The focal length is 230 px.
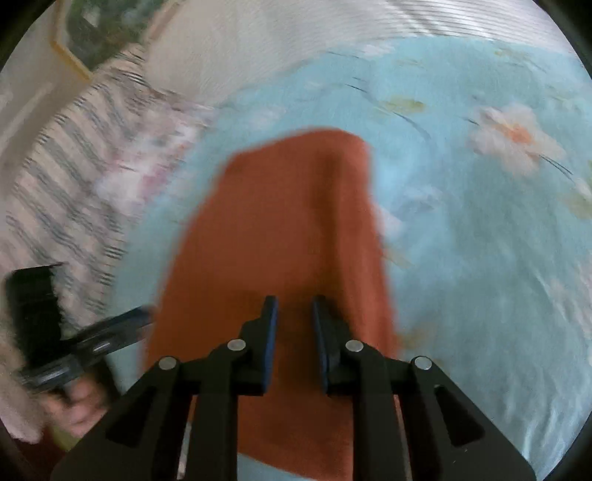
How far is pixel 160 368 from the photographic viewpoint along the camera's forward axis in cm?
6.4

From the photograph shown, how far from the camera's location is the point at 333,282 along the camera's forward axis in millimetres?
114

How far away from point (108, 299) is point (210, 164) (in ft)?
1.243

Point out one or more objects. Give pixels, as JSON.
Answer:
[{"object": "striped fabric", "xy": [70, 192]}]

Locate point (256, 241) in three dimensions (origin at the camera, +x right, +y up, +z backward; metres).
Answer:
(-0.025, 0.003, -0.163)

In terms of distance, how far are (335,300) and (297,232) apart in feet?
0.177

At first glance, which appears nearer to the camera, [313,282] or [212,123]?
[313,282]

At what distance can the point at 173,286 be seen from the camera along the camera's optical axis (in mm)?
193

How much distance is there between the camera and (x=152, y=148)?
480mm

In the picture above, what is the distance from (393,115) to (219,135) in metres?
0.348

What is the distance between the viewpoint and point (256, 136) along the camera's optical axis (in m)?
0.325

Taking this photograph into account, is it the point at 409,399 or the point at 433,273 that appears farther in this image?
the point at 433,273

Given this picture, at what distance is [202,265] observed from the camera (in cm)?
18.3

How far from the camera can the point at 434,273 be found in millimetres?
118

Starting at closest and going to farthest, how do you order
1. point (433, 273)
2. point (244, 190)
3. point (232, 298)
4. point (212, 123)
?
point (433, 273)
point (232, 298)
point (244, 190)
point (212, 123)

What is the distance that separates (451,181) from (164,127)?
652 millimetres

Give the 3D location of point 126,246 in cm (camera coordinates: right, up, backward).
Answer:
(-41.0, -0.1, -46.5)

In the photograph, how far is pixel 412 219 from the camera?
0.478ft
